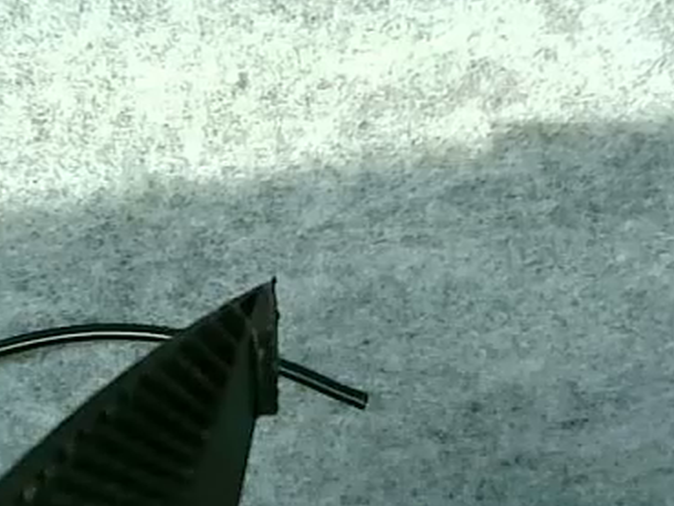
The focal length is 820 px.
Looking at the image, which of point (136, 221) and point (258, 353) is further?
point (136, 221)

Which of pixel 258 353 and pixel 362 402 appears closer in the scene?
pixel 258 353

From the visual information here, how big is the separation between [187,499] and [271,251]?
9.6 centimetres

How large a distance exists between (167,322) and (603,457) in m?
0.109

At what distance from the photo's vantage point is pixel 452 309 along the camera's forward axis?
7.38 inches

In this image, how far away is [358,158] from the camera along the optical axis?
6.83 inches

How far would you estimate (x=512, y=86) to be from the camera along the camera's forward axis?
16.6cm

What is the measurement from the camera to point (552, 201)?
0.579 ft

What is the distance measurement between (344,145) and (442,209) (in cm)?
2.6

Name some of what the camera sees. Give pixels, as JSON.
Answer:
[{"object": "black cord", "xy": [72, 337]}]

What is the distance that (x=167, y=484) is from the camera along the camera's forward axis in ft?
0.302

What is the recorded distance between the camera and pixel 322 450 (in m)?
0.204

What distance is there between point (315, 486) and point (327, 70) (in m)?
0.104

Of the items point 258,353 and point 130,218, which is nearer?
point 258,353

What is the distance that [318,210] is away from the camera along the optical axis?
0.179 meters

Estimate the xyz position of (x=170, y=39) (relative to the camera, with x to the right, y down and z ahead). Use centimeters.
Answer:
(-3.4, -4.3, 16.4)

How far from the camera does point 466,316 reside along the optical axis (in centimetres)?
18.8

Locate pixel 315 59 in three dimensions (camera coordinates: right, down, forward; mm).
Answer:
(-4, -39, 165)
